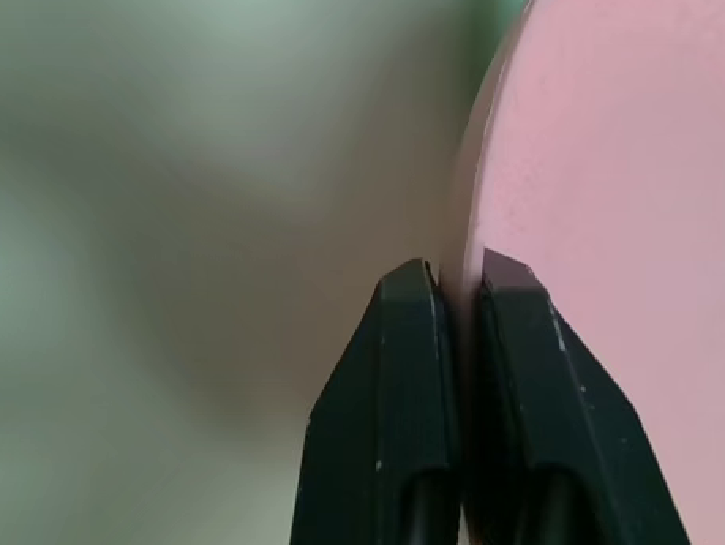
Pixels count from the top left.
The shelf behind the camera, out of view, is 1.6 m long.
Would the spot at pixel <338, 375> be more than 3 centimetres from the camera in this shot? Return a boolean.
true

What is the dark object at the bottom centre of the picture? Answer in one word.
Gripper

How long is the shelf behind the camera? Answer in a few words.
1.6 m

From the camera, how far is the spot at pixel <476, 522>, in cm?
7.5 centimetres

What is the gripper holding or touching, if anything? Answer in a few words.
The edge of a pink, plate-like object

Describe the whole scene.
Two dark gripper fingers reach up from the bottom of the picture, one on each side of the rim of a smooth pink object with a curved edge. The pink object fills most of the right side. The background on the left is a blurry mix of pale green and grey-brown, with no clear details.

